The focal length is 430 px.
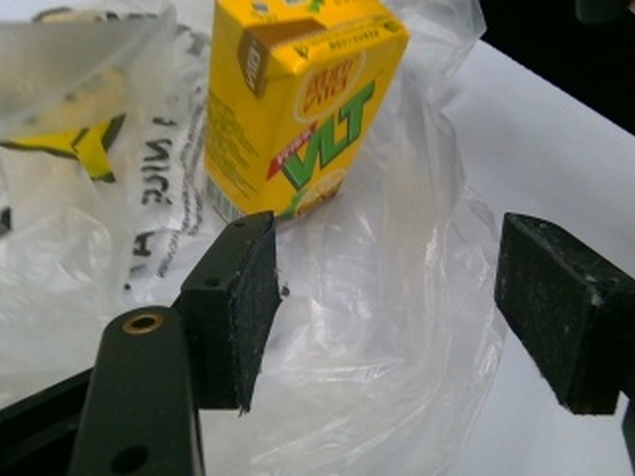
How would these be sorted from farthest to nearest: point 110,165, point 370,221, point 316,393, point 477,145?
point 477,145
point 370,221
point 110,165
point 316,393

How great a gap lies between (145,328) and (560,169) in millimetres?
331

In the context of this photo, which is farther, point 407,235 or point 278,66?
point 407,235

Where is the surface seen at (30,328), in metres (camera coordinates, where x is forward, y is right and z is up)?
(0.177, -0.113, -0.036)

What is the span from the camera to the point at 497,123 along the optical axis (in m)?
0.33

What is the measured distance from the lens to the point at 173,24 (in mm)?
226

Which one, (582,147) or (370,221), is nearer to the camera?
(370,221)

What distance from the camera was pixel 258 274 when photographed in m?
0.09

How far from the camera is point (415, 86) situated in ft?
1.00

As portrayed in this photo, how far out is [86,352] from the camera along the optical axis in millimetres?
177

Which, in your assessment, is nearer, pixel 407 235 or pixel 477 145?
pixel 407 235

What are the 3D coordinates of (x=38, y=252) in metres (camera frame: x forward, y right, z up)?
(0.193, -0.120, -0.006)

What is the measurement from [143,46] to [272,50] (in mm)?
105

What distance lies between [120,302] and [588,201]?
31.1 cm

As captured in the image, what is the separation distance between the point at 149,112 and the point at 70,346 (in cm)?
12.2

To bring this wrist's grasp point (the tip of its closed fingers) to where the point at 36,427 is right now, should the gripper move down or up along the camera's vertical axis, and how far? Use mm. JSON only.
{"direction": "down", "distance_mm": 25}

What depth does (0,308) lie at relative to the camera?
0.18 m

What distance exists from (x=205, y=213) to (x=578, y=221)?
250 millimetres

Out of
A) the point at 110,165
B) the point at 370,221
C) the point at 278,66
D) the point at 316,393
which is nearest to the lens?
the point at 278,66

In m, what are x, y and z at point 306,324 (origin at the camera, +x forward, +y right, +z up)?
(0.205, -0.005, -0.041)

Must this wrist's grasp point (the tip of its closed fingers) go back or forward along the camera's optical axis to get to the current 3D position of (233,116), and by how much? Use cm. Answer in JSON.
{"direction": "forward", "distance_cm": 5.7}

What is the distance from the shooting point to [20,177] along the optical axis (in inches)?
8.11

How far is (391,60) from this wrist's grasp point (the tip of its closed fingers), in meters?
0.09

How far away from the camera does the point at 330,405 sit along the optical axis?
191 millimetres

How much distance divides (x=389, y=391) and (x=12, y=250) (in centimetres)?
17.7

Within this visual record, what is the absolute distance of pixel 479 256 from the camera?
0.25m

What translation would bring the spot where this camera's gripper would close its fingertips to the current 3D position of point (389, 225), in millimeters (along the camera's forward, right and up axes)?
(135, 25, 9)
